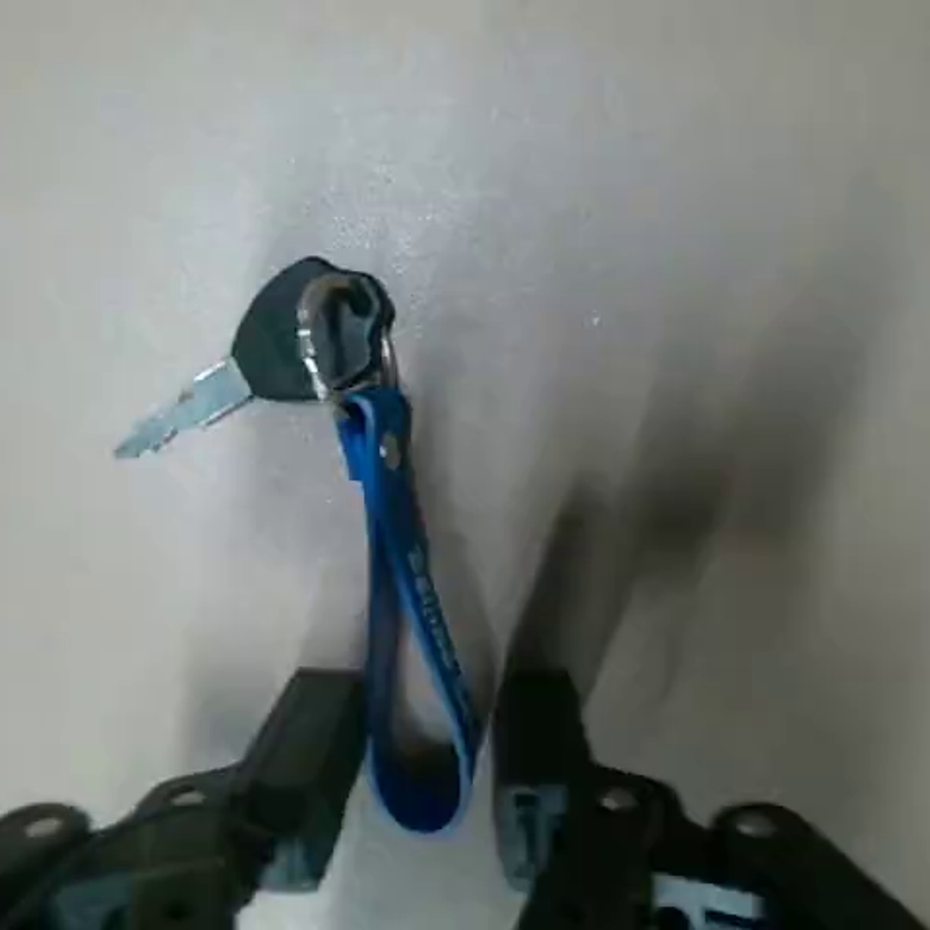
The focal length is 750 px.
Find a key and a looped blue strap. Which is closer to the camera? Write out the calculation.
Key: pixel (310, 340), depth ~ 14.4 cm
Looped blue strap: pixel (427, 793), depth ~ 17.1 cm
Comparison: 14.4 < 17.1
Closer: key
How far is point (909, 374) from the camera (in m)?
0.159
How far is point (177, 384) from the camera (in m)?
0.160
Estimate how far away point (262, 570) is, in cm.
16.5
